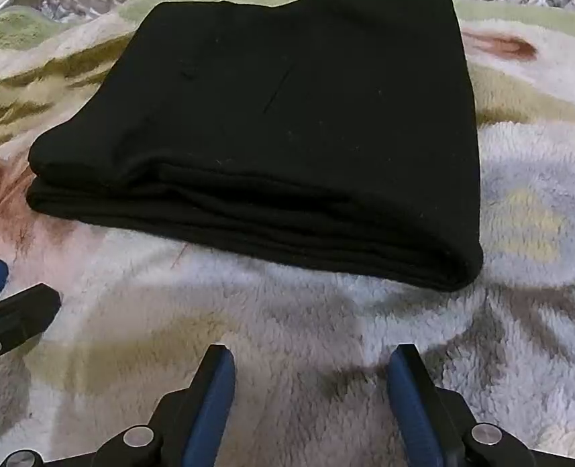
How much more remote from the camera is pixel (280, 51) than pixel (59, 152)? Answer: 0.043 metres.
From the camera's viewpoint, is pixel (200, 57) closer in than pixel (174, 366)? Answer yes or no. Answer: No.
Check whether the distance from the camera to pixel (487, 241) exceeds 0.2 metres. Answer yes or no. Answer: No.
